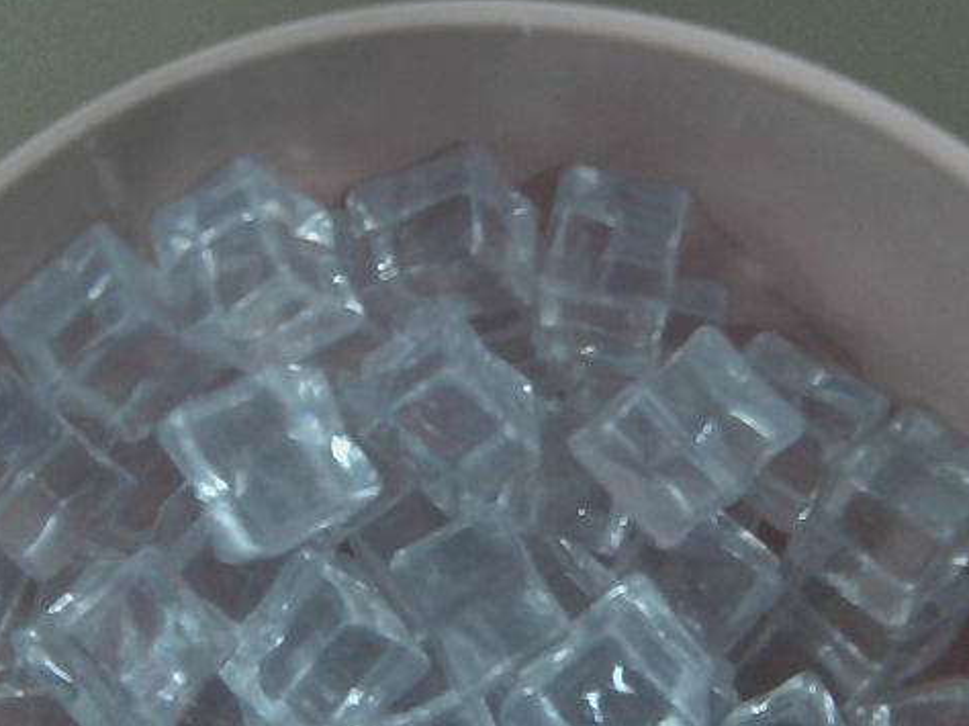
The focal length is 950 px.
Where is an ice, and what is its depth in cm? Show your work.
Pixel: (266, 455)
Endpoints: (230, 386), (311, 535)
Size in the image = √((311 − 230)² + (535 − 386)²) = 170 px
Physical size ≈ 2.6 cm
Distance = focal length × physical size / size in the image = 950 × 2.6 / 170 = 14.5 cm
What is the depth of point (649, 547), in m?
0.146
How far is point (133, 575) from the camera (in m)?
0.147
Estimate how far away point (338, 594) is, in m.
0.147
